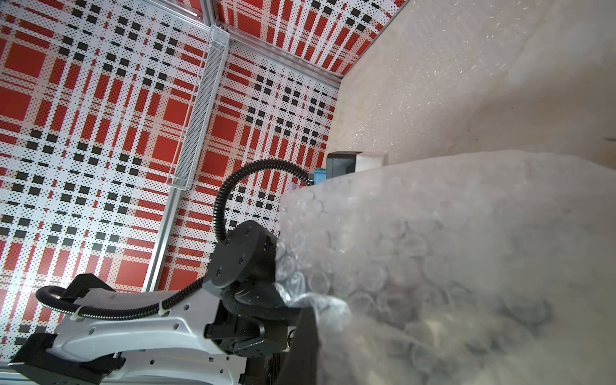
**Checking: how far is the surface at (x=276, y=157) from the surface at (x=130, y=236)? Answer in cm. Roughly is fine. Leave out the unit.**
50

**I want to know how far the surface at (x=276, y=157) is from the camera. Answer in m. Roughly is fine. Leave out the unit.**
0.77

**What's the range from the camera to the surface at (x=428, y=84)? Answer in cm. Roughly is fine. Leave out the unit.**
32

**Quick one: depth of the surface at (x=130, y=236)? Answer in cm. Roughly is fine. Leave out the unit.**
64

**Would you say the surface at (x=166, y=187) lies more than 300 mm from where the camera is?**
yes

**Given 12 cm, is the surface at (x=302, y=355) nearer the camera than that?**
yes

